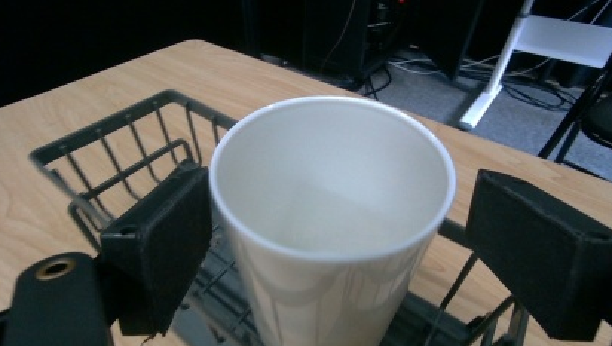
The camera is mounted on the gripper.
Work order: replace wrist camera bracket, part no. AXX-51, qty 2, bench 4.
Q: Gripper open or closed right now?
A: The gripper is open, with its two jaws spread apart.
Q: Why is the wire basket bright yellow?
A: It isn't yellow, it's dark grey.
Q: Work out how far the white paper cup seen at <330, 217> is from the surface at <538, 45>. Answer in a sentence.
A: Measured in 3D, the distance from the white paper cup seen at <330, 217> to the surface at <538, 45> is 1.659 metres.
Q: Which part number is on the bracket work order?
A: AXX-51
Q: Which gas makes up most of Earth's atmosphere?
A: Nitrogen
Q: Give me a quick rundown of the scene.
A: A white cup is in front of the camera between two black gripper pads, with a dark wire basket around and behind it. The basket is on a light wood table. Cables and furniture legs are visible on the grey floor in the background.
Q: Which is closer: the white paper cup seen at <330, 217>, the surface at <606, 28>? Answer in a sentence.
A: Measured from the camera, the closer of the white paper cup seen at <330, 217> and the surface at <606, 28> is the white paper cup seen at <330, 217>.
